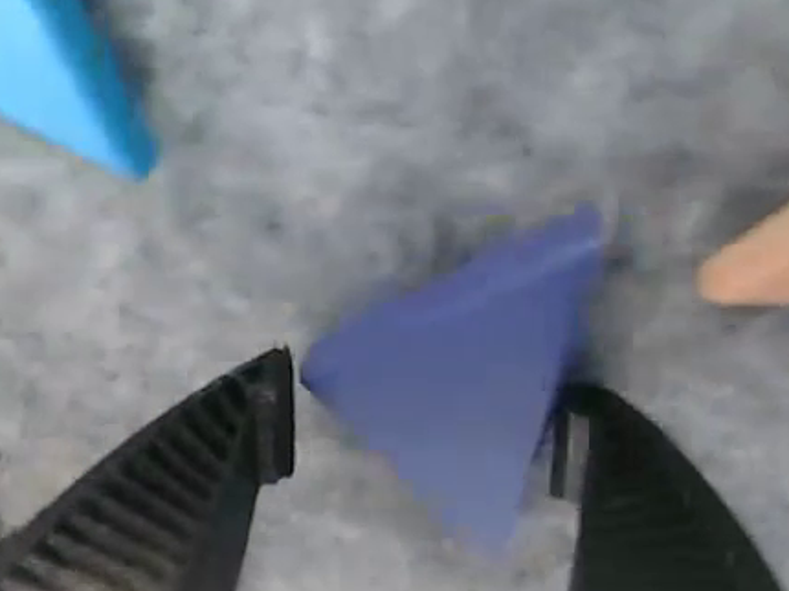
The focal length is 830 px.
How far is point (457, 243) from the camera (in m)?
0.111
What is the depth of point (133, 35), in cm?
10.1
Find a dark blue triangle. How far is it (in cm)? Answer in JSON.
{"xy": [468, 356], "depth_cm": 11.4}
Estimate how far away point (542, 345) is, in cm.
11.0
